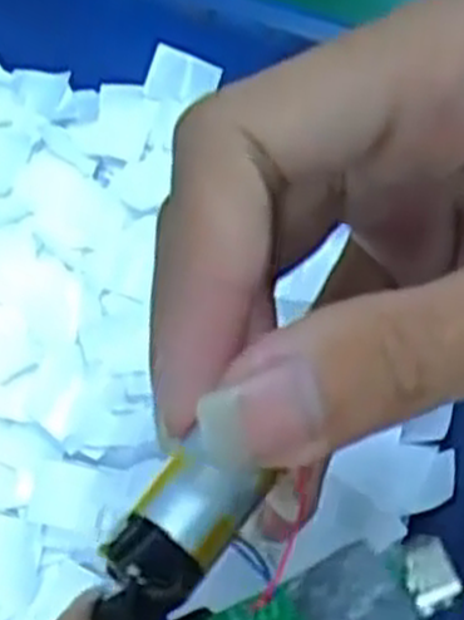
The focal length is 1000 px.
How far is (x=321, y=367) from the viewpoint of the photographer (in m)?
0.143

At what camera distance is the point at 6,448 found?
0.237 metres

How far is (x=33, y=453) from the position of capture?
236mm

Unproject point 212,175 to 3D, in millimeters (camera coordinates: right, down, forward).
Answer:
(-3, -20, 154)

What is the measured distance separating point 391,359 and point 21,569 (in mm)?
125

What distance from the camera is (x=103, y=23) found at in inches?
11.92

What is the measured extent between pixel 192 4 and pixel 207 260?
16.2 centimetres

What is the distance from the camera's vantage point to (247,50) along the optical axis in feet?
0.968

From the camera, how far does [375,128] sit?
0.152 m

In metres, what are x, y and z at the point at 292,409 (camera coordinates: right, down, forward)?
(0.009, 0.014, 0.141)

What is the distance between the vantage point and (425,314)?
0.485 ft

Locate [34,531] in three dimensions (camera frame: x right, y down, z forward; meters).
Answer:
(-0.047, 0.053, 0.232)

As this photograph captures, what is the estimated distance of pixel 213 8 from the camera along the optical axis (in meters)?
0.291

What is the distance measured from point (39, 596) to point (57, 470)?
0.099 ft

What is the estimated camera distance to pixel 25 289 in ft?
0.838
